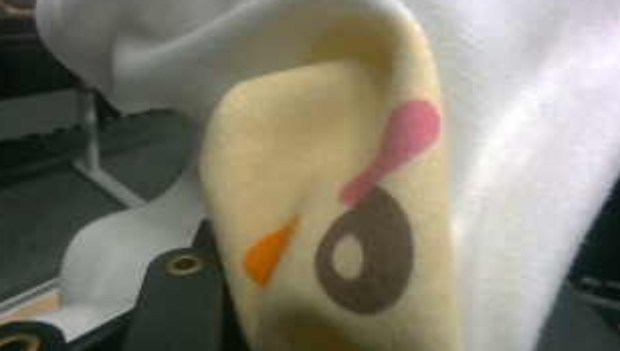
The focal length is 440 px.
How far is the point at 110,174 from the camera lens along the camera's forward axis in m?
1.899

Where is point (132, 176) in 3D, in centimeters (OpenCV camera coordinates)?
(-79.7, 0.4, 192.1)

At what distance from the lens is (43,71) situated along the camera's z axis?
1.673 m

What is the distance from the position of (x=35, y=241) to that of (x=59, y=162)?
1.885ft

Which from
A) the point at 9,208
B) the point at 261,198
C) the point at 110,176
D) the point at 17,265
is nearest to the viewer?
the point at 261,198

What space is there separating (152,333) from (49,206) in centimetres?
184.4

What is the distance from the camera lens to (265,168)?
2.91 inches

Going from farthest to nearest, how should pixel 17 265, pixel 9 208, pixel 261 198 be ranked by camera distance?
pixel 9 208
pixel 17 265
pixel 261 198

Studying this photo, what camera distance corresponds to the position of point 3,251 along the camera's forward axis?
137.3 centimetres

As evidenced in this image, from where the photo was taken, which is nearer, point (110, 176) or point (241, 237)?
point (241, 237)

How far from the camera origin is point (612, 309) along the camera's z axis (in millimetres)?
427

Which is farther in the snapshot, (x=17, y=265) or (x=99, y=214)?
(x=99, y=214)

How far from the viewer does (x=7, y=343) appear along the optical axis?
0.058 m

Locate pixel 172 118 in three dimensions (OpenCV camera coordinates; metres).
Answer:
(-0.814, -0.341, 2.558)

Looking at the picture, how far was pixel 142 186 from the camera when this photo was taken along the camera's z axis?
1.870m

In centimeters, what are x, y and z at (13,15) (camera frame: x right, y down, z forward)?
(-79.4, -43.0, 112.8)

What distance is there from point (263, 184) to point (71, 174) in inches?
80.41

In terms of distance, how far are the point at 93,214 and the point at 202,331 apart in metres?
1.768

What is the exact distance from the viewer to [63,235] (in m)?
1.499

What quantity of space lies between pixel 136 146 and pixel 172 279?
7.482 feet

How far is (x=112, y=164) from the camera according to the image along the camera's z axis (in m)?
1.980

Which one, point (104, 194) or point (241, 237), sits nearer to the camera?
point (241, 237)

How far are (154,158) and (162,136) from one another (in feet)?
0.853
